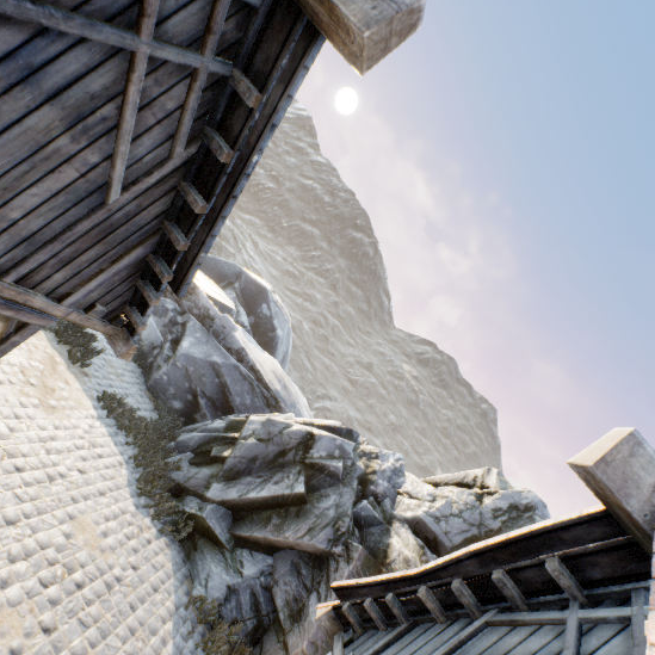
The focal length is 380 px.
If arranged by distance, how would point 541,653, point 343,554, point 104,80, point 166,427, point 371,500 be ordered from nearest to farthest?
point 104,80 → point 541,653 → point 343,554 → point 371,500 → point 166,427

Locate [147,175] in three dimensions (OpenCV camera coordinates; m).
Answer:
(-1.34, -1.10, 2.83)

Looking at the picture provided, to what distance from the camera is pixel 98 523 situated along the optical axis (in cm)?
628

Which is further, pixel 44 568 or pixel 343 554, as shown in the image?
pixel 343 554

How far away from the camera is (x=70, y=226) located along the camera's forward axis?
2.76 m

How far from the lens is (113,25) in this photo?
201 cm

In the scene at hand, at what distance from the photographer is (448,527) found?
8.58 m

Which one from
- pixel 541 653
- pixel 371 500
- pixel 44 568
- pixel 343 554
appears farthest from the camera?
pixel 371 500

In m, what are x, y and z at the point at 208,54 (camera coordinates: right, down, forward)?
(-0.74, -1.66, 2.42)

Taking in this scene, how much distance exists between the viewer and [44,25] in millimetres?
1802

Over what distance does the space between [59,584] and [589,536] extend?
6.34 m

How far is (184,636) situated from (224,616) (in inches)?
46.0

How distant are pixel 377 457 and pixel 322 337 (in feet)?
170

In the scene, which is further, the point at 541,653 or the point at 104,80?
the point at 541,653

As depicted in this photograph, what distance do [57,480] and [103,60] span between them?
6.63 metres

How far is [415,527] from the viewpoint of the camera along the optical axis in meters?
8.76

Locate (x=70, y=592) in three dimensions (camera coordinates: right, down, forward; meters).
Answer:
(-3.62, 3.73, 4.99)

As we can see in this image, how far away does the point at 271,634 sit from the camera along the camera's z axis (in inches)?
296

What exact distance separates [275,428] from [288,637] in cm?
455

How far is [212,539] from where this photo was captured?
8.27m

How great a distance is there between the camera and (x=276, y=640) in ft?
24.0

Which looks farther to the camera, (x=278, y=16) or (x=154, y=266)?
(x=154, y=266)

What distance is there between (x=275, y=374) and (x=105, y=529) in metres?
13.8
